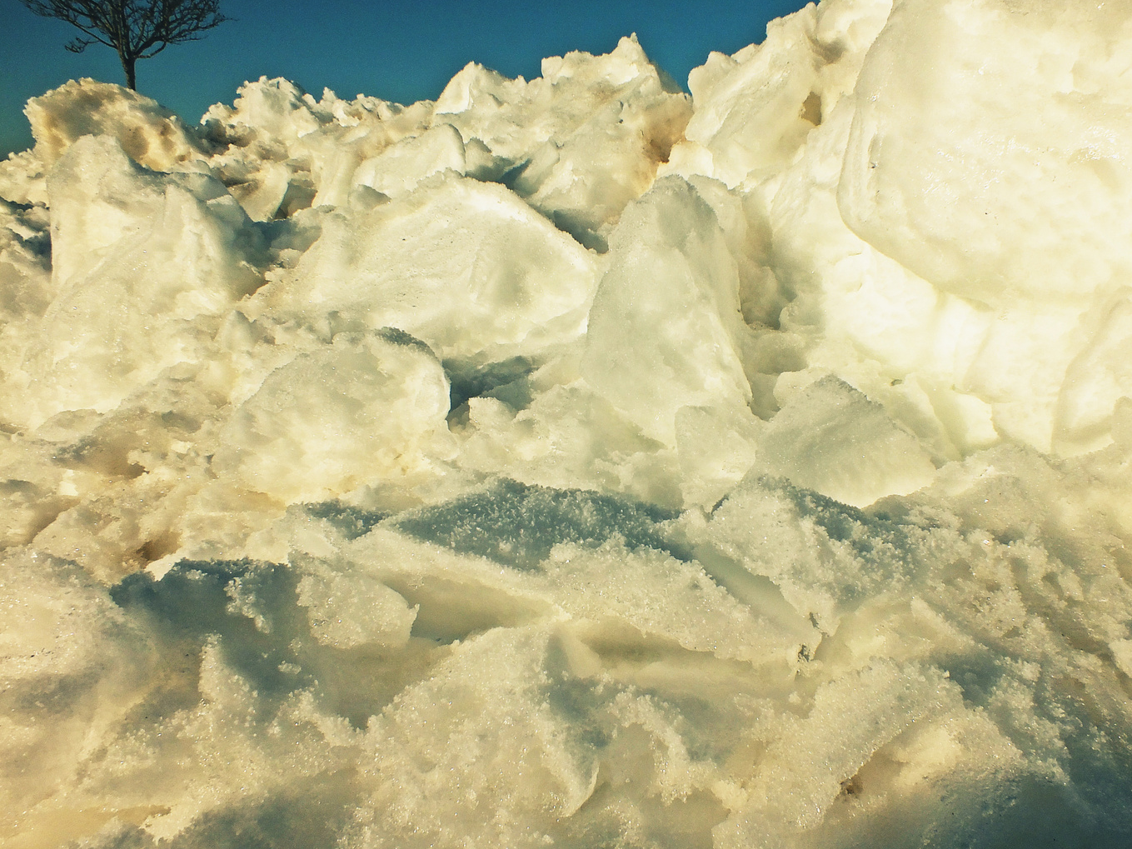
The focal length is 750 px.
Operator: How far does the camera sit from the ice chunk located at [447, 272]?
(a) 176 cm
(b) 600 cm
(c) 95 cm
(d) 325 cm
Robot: (c)
